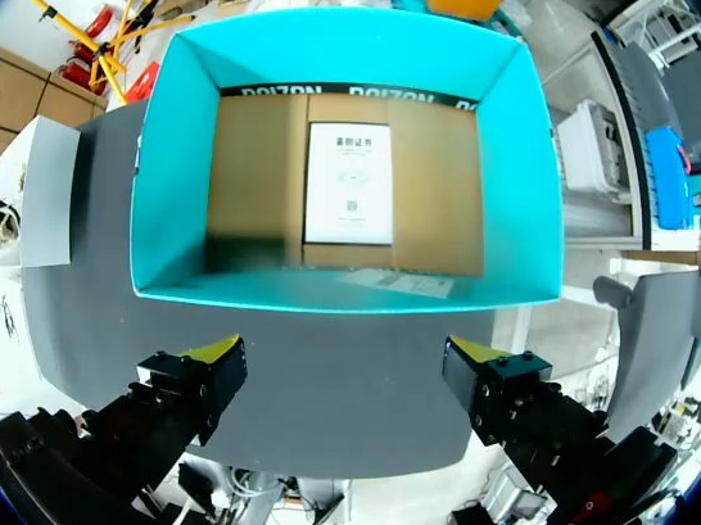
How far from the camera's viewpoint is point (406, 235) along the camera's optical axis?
1.137 feet

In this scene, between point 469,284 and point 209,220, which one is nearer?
point 469,284

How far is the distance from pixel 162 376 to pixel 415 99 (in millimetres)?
399

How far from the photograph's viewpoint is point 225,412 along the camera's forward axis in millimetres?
360

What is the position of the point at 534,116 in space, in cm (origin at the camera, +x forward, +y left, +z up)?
(21.2, -20.1, 15.5)

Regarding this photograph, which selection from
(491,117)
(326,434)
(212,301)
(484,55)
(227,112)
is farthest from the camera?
(326,434)

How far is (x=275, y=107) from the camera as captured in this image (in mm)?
326

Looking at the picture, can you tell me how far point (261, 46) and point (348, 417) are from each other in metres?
0.514

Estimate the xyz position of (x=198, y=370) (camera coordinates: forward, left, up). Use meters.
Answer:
(0.074, 0.049, -0.036)

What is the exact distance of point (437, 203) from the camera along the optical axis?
1.128 ft

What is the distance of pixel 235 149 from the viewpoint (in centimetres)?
33.0

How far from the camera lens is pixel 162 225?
0.231m

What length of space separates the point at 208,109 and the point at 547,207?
43.0cm

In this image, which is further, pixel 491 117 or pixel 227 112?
pixel 227 112

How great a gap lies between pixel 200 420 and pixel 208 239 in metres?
0.319

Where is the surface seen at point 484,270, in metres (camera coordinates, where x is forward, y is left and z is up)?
(0.348, -0.188, -0.013)

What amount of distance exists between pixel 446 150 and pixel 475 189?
6.8cm

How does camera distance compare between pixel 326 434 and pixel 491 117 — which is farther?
pixel 326 434

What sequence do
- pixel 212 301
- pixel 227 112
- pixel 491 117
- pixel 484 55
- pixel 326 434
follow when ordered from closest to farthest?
1. pixel 212 301
2. pixel 484 55
3. pixel 491 117
4. pixel 227 112
5. pixel 326 434

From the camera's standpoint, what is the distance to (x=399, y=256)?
0.348 meters

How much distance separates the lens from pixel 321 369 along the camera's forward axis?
360mm

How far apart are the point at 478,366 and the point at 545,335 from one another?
618 millimetres

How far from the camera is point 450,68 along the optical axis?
9.98 inches
